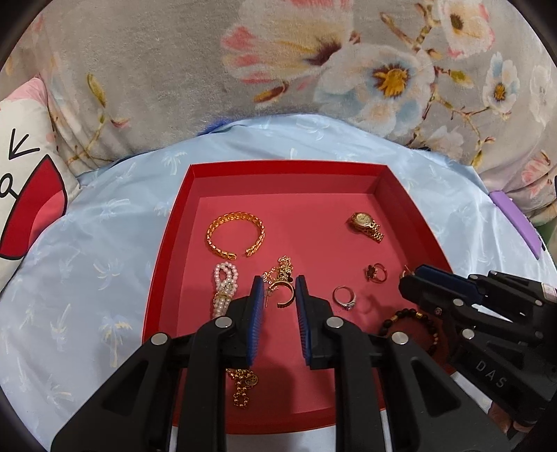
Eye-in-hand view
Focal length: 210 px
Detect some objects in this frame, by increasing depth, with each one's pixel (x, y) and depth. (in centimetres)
- gold chain bracelet: [244, 380], 12.5 cm
- pearl bracelet: [226, 289], 16.6 cm
- gold wristwatch: [363, 223], 22.0 cm
- gold bangle: [221, 219], 22.6 cm
- red tray: [304, 208], 24.8 cm

